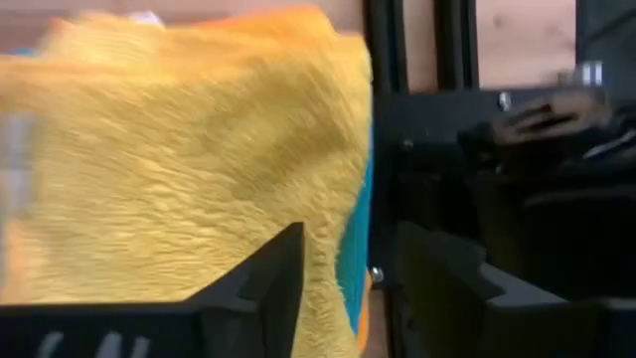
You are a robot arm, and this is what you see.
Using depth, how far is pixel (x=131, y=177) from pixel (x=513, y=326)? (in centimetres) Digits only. 13.9
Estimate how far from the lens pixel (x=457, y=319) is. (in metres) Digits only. 0.067
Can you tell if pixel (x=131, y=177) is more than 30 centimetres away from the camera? no
